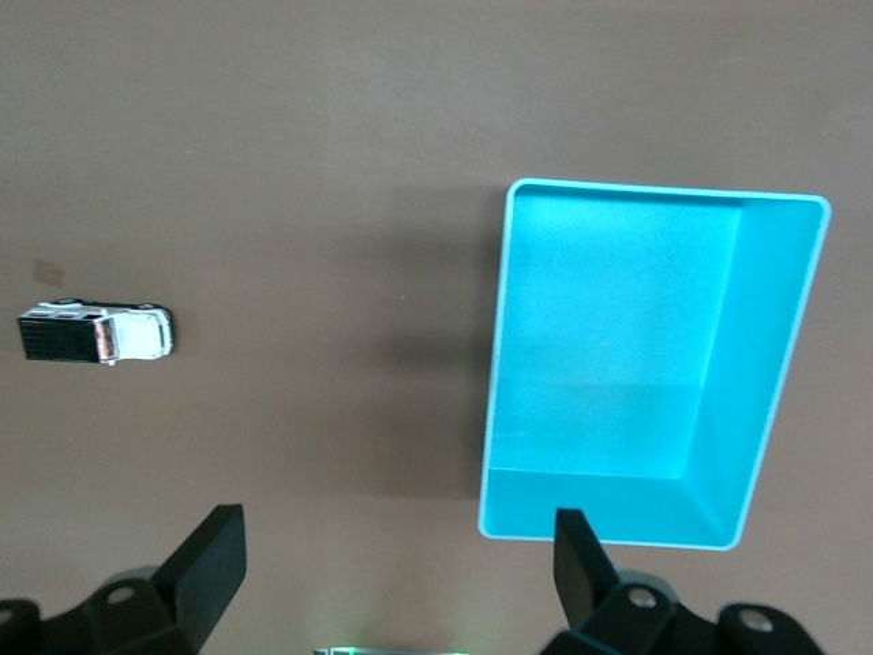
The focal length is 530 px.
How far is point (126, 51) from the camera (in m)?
0.456
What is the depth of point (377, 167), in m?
0.482
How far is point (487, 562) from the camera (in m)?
0.615
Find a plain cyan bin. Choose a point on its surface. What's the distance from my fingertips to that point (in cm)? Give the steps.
Where the fingertips would meet: pixel (404, 521), depth ≈ 16.4 cm
Plain cyan bin: pixel (649, 300), depth ≈ 51.5 cm
Forward = object depth − fingertip depth = 51.5 − 16.4 = 35.1 cm
Right of the fingertips ≈ 21.6 cm
Down from the fingertips ≈ -8.8 cm
Distance = √(forward² + right² + down²) = √(35.1² + 21.6² + (-8.8)²) = 42.1 cm
